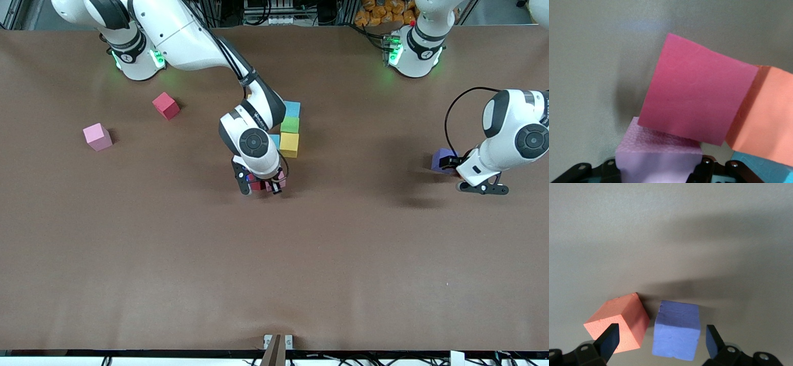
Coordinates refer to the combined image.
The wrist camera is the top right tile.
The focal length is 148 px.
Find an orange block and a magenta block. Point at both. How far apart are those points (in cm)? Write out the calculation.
Orange block: pixel (766, 118), depth ≈ 10.0 cm
Magenta block: pixel (695, 90), depth ≈ 8.8 cm
Difference in the image plane ≈ 5.4 cm
Depth difference = 10.0 − 8.8 = 1.2 cm
Distance = √(difference in the image plane² + depth difference²) = √(5.4² + 1.2²) = 5.5 cm
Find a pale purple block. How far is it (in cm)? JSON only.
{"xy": [660, 158], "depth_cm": 10.0}
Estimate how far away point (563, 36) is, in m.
0.134
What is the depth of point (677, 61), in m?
0.083
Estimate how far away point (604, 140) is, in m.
0.161
